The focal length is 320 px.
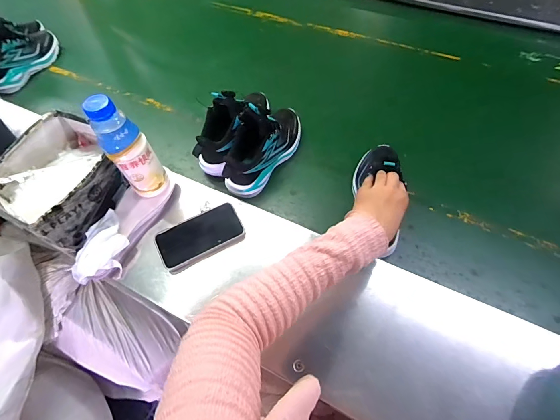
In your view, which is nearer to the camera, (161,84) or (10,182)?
(10,182)

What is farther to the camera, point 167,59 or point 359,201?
point 167,59

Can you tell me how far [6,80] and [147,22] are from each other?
44.4 cm

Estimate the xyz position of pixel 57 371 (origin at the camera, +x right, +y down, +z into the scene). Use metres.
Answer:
(-0.581, 0.423, 0.832)

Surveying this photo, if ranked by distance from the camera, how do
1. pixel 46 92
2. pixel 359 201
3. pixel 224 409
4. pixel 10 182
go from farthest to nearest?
pixel 46 92
pixel 10 182
pixel 359 201
pixel 224 409

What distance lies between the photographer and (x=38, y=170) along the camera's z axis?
1.842 feet

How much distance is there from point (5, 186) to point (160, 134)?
1.013 ft

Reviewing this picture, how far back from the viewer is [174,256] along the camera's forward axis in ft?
1.800

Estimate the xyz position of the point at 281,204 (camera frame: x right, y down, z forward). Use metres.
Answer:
(0.003, -0.011, 0.638)

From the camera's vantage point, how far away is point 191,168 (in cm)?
70.5

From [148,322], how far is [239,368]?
605 millimetres

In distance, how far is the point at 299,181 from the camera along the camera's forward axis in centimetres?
66.7

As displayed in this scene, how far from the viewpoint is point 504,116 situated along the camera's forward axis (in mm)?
845

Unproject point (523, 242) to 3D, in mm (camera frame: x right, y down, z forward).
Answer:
(432, 57, 565)

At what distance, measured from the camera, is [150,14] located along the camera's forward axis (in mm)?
1065

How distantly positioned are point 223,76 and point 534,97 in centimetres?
78.3

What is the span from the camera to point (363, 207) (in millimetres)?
450

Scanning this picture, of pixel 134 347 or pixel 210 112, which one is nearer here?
pixel 210 112

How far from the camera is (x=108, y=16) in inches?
41.74

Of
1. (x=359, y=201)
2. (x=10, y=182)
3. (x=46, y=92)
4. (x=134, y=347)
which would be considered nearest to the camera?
(x=359, y=201)

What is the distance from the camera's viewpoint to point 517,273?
0.539 metres

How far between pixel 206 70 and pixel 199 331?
2.352ft

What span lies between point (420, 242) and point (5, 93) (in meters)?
1.084
